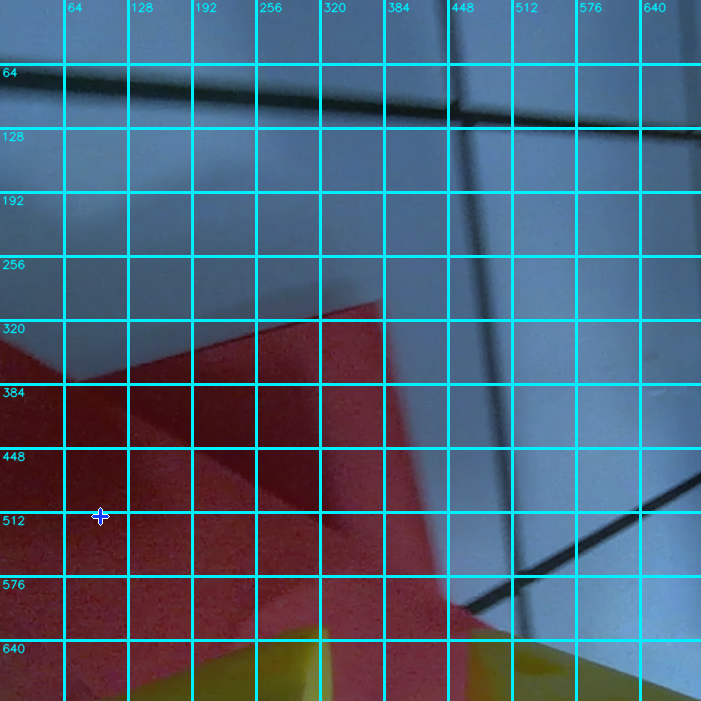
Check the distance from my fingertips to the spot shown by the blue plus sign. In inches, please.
About 1.8 inches from the spot shown by the blue plus sign.

